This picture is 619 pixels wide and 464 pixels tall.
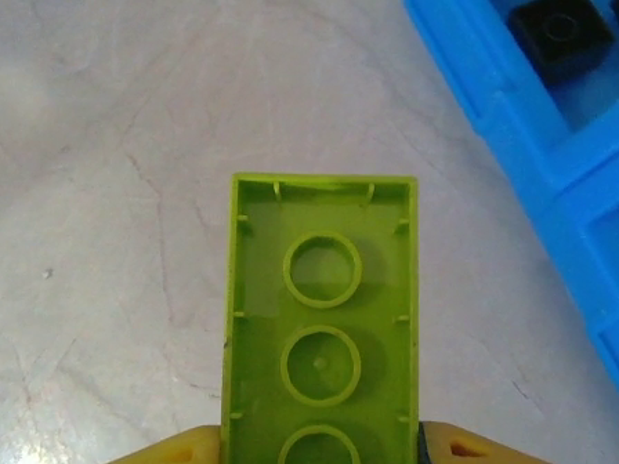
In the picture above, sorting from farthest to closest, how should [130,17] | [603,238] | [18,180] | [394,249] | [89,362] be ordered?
1. [130,17]
2. [18,180]
3. [89,362]
4. [603,238]
5. [394,249]

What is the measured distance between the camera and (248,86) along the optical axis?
0.855ft

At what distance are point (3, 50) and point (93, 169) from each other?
9.0cm

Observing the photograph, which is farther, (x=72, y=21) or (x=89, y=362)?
(x=72, y=21)

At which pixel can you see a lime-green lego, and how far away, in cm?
(321, 376), 8.6 cm

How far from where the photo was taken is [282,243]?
0.091m

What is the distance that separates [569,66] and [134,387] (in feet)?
0.729

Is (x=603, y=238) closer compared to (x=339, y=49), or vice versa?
(x=603, y=238)

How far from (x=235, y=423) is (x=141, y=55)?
9.16 inches

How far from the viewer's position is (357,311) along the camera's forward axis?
88 mm

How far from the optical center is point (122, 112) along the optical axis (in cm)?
26.3

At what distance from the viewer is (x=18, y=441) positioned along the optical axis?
0.218 meters

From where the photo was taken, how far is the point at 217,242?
0.778 ft

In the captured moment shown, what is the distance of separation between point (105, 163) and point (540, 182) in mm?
188

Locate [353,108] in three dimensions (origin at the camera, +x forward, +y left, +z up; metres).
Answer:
(0.251, -0.020, 0.057)

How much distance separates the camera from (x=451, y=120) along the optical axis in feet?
0.802

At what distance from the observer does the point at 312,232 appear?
8.8cm

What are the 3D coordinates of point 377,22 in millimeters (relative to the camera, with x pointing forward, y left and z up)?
(265, -33, 101)
